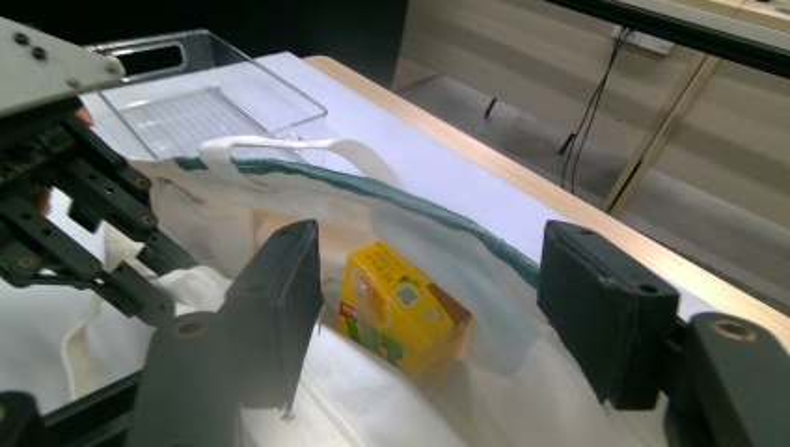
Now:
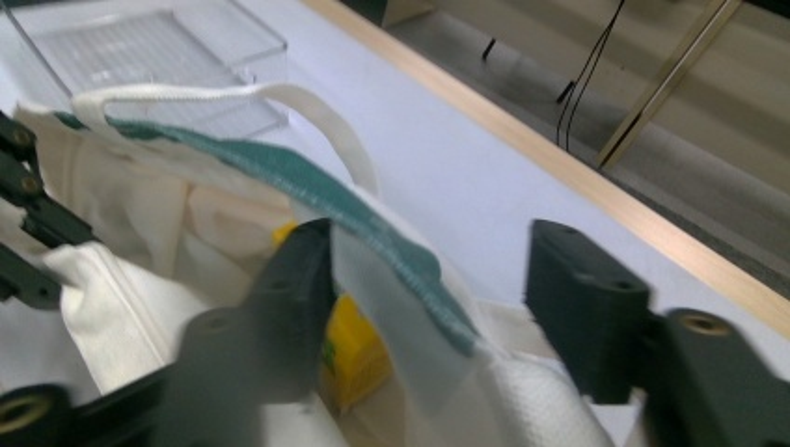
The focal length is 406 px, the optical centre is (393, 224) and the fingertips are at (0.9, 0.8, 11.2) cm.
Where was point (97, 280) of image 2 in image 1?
[210, 295]
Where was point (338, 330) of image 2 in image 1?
[410, 331]
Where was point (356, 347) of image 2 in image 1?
[427, 344]
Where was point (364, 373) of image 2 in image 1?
[428, 372]
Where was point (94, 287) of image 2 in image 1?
[206, 301]
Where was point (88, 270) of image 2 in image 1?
[200, 288]
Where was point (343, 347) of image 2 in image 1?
[415, 347]
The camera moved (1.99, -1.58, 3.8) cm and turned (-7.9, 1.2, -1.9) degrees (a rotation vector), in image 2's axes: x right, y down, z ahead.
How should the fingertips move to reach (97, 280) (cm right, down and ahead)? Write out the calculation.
Same point in image 1: (210, 295)
Lens distortion: small
Corrected for the turn = (210, 295) rotated by (7.9, -1.2, 1.9) degrees = (201, 233)
Disparity in x = 201 − 97 = 104 px
Pixels from centre = 201 − 393 = -192 px
Depth = (focal length × move right − pixels from centre × move ahead) / disparity = (406 × 1.99 − (-192) × 3.8) / 104 = (807.94 − (-729.6)) / 104 = 1537.54 / 104 = 14.8 cm
Right of the camera = (x − centre x) × depth / focal length = (97 − 393) × 14.8 / 406 = -10.8 cm
Down from the camera = (y − centre y) × depth / focal length = (280 − 224) × 14.8 / 406 = 2.0 cm
Offset = (right, down, depth) − fingertips = (-10.8, 2.0, 14.8) − (0.9, 0.8, 11.2) = (-11.7, 1.2, 3.6) cm
Between the fingers? no
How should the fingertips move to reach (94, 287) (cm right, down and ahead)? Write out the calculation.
Same point in image 1: (206, 301)
Lens distortion: small
Corrected for the turn = (206, 301) rotated by (7.9, -1.2, 1.9) degrees = (197, 238)
Disparity in x = 197 − 94 = 103 px
Pixels from centre = 197 − 393 = -196 px
Depth = (focal length × move right − pixels from centre × move ahead) / disparity = (406 × 1.99 − (-196) × 3.8) / 103 = (807.94 − (-744.8)) / 103 = 1552.74 / 103 = 15.1 cm
Right of the camera ≈ -11.3 cm
Down from the camera ≈ 2.4 cm
Offset = (right, down, depth) − fingertips = (-11.3, 2.4, 15.1) − (0.9, 0.8, 11.2) = (-12.2, 1.6, 3.9) cm
Between the fingers? no
